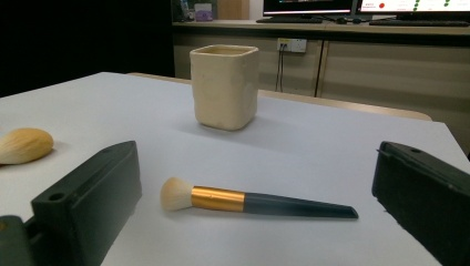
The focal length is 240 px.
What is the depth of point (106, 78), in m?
0.630
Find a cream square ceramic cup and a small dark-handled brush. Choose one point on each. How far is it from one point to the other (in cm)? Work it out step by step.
Cream square ceramic cup: pixel (224, 63), depth ~ 30.3 cm
Small dark-handled brush: pixel (182, 196), depth ~ 20.8 cm
Difference in the image plane ~ 14.6 cm
Depth difference = 30.3 - 20.8 = 9.5 cm
Straight-line distance = sqrt(difference in the image plane**2 + depth difference**2) = sqrt(14.6**2 + 9.5**2) = 17.4 cm
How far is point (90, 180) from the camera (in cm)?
6.3
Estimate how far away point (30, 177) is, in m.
0.260
